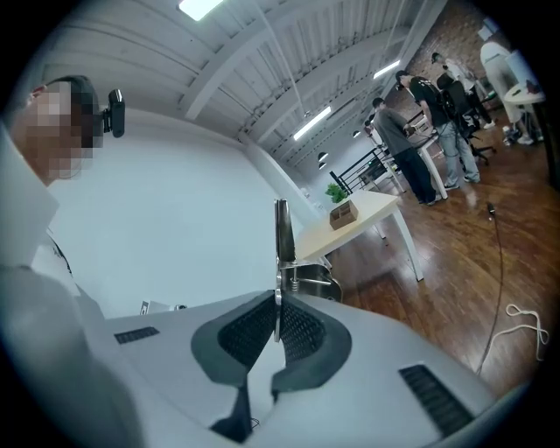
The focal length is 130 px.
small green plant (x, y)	(337, 191)
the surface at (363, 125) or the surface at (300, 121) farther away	surface at (363, 125)
